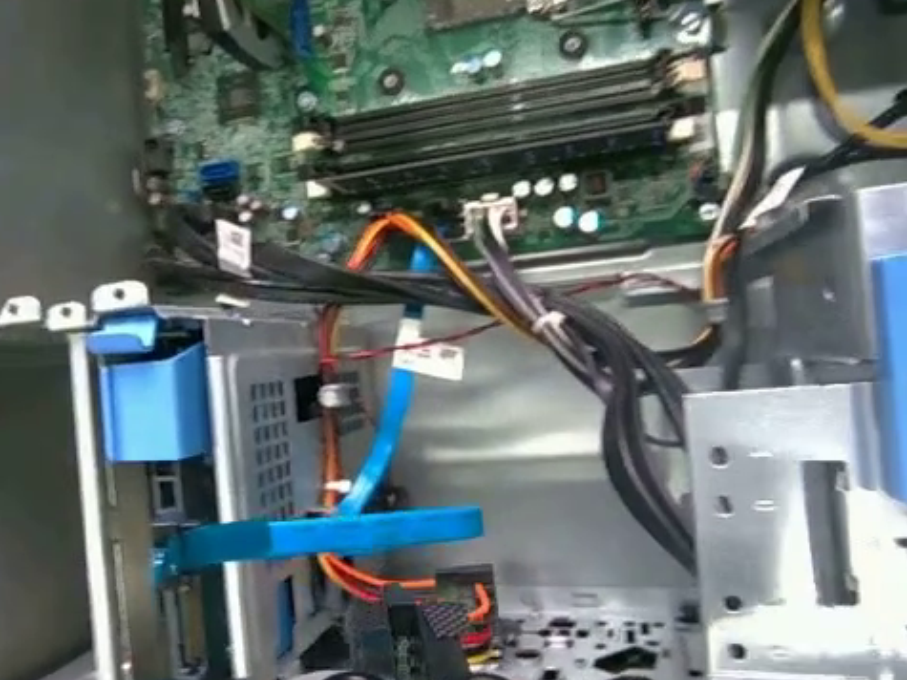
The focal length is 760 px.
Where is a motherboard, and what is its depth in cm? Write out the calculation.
Position in the image: (440, 50)
Edge pixels: (146, 70), (707, 70)
Apparent size = 707 − 146 = 561 px
Real size ≈ 24.2 cm
Distance from the camera = focal length × real size ÷ apparent size = 760 × 24.2 ÷ 561 = 32.8 cm
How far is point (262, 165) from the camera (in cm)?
34.1
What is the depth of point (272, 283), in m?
0.276
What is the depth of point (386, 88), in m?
0.321
